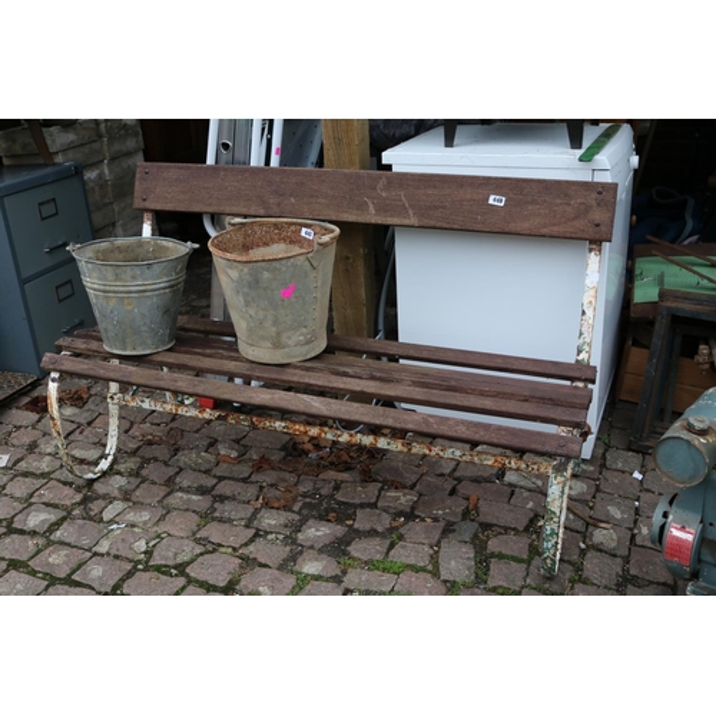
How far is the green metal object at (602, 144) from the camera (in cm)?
311.3
